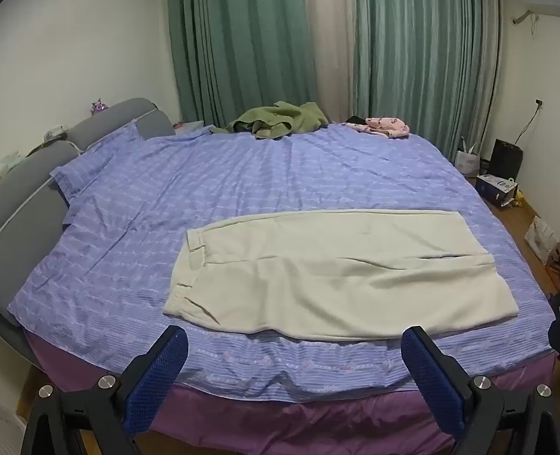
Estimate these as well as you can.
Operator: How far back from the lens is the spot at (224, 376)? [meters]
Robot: 0.433 meters
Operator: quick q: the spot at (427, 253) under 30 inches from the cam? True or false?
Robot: true
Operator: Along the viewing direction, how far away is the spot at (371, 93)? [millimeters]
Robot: 2132 millimeters
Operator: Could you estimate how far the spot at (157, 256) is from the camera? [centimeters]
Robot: 72.9 centimeters
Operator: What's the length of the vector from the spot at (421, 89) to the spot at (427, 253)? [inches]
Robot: 85.9 inches
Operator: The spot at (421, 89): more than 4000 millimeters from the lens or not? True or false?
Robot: false
